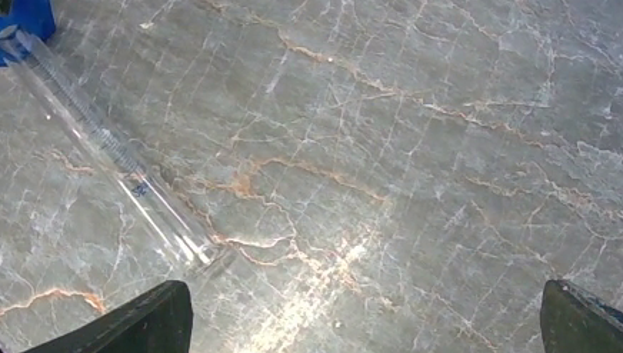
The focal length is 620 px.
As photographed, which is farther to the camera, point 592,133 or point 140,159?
point 140,159

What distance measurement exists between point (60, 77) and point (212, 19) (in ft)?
0.283

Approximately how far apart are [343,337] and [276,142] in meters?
0.096

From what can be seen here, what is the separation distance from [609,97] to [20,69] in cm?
29.7

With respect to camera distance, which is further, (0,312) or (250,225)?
(0,312)

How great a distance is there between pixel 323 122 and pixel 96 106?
0.121 m

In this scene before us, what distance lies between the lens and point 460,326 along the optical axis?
245mm

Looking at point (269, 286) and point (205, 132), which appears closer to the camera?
point (269, 286)

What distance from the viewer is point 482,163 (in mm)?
263

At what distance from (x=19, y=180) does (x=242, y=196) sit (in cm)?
12.2

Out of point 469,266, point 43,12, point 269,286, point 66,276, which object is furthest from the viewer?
point 43,12

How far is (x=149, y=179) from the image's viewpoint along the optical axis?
0.306 m

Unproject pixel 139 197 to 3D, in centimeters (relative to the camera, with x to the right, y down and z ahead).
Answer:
(-8.1, 1.1, 30.5)

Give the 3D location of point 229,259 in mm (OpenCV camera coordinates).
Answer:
(-36, 38, 282)

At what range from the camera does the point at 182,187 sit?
11.81 inches

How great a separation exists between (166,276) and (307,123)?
9.6 centimetres

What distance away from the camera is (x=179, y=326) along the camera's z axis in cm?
14.1

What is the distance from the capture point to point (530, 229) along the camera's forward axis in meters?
0.248

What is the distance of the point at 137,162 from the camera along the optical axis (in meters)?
0.310

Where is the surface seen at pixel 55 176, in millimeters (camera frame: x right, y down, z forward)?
(-127, 1, 322)

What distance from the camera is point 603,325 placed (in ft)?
0.341

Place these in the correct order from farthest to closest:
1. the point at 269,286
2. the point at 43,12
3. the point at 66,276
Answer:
the point at 43,12 → the point at 66,276 → the point at 269,286

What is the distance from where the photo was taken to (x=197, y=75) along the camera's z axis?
12.45 inches
